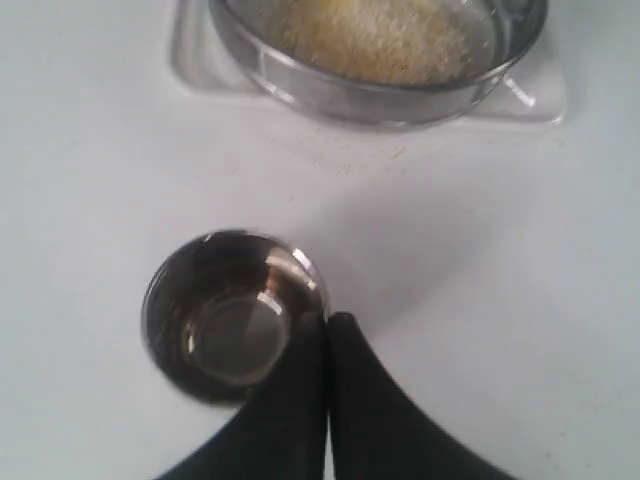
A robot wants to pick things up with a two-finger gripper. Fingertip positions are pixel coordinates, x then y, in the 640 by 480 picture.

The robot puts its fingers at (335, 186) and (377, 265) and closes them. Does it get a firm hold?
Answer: No

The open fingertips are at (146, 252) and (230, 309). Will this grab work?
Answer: Yes

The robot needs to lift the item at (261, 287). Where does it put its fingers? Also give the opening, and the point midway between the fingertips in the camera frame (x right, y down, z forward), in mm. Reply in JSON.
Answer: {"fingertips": [[162, 236], [237, 313]], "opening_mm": 50, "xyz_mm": [-54, 26, 224]}

